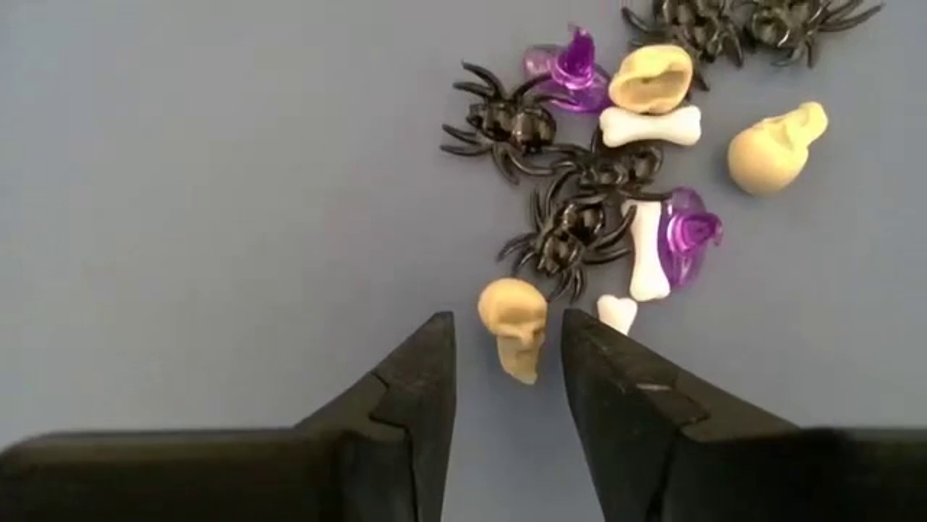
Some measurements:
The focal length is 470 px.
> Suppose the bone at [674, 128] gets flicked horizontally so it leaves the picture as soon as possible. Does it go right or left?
right
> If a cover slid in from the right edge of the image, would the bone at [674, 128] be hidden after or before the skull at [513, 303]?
before
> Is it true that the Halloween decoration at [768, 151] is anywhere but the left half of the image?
yes
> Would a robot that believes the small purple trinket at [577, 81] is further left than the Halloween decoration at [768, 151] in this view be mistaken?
no
